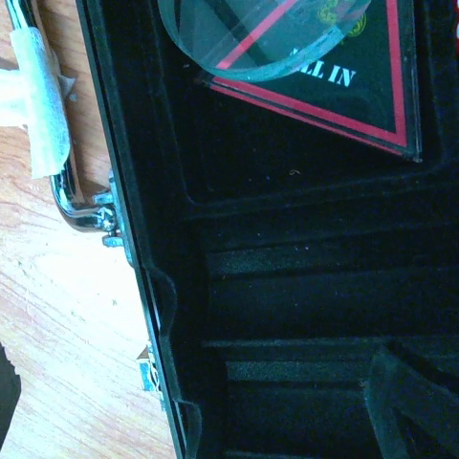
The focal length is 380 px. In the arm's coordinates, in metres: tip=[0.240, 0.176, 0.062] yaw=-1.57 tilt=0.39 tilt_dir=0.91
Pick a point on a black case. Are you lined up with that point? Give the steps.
Black case: at (316, 295)
Where the gripper would land: (225, 302)
Error right in the image ≈ 0.030 m
Error up in the image ≈ 0.005 m
Image right, in the arm's axes = (cos(yaw), sin(yaw)) = (cos(-1.57), sin(-1.57)) = (0.001, -1.000)
Image up, in the arm's axes = (-sin(yaw), cos(yaw)) = (1.000, 0.001)
Move = error right · image right + error up · image up = 0.030 · (0.001, -1.000) + 0.005 · (1.000, 0.001) = (0.005, -0.030) m
New position = tip + move = (0.240, 0.176) + (0.005, -0.030) = (0.245, 0.146) m
Distance to move = √(0.005² + (-0.030)²) = 0.030 m
Lined up (within 0.02 m)? 0.030 ≥ 0.02, so no
